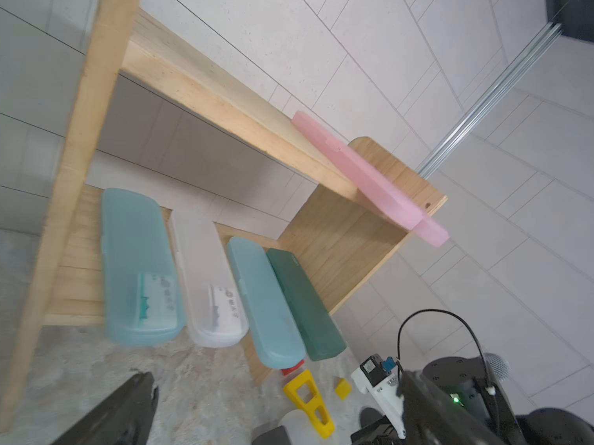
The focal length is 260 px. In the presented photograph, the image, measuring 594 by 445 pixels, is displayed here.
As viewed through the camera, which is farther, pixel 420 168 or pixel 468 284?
pixel 420 168

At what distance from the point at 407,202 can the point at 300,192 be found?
44.9 centimetres

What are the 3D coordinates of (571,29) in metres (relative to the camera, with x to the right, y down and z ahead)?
(0.634, -0.421, 0.681)

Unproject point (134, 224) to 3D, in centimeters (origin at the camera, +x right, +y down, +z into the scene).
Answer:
(-20.5, 0.3, 31.6)

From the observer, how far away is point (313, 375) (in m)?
0.64

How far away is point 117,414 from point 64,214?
0.490 feet

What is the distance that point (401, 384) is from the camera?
90 mm

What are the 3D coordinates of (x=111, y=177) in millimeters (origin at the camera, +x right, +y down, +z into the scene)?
(-356, -80, 482)

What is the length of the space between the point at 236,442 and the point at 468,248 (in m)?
0.70

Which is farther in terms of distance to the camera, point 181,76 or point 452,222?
point 452,222

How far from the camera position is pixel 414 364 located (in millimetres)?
767

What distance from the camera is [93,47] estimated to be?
123 mm

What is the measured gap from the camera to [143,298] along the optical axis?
250 mm

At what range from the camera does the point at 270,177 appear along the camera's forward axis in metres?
0.64

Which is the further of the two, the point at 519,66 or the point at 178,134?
the point at 519,66

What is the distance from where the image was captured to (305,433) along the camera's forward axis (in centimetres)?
50.4

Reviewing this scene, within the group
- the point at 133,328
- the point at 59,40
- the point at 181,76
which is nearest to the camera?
the point at 181,76

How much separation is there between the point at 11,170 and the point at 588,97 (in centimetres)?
115.6

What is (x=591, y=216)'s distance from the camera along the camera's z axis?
614 millimetres

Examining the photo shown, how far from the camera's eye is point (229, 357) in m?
0.52

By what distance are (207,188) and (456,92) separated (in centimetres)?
66.6

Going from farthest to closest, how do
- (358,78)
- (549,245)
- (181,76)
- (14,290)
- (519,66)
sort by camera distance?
(519,66) → (549,245) → (358,78) → (14,290) → (181,76)

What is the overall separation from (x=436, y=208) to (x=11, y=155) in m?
0.64
